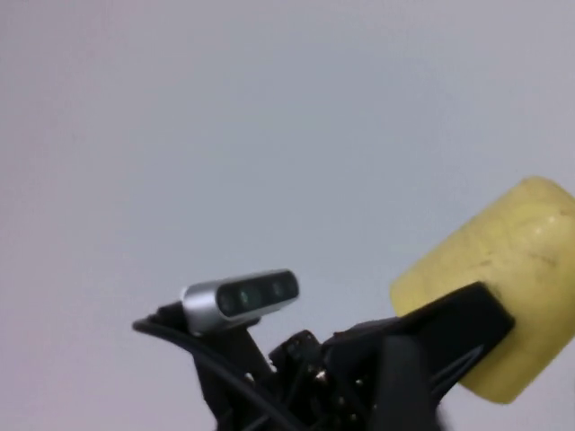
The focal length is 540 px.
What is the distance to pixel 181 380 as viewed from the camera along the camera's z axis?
551 millimetres

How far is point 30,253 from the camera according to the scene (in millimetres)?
568

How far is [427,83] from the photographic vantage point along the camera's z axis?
497 millimetres

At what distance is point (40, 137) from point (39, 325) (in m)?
0.20

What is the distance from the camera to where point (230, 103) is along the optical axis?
1.727 ft

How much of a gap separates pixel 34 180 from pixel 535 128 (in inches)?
19.00

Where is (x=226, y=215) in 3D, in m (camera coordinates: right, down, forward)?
(-0.053, -0.006, 0.533)

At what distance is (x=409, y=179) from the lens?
0.51m

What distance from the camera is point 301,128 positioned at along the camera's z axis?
0.52 m

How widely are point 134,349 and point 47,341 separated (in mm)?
96

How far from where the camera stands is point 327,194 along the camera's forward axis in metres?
0.52

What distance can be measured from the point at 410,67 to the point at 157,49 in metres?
0.24

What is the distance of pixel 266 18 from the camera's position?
0.52m

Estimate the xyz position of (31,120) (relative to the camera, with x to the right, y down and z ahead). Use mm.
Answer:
(-253, -104, 558)

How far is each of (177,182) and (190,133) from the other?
0.05 meters

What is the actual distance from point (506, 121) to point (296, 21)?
211mm

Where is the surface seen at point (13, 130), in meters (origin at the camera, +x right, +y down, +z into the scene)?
(-0.275, -0.094, 0.562)

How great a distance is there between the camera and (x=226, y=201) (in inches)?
20.96
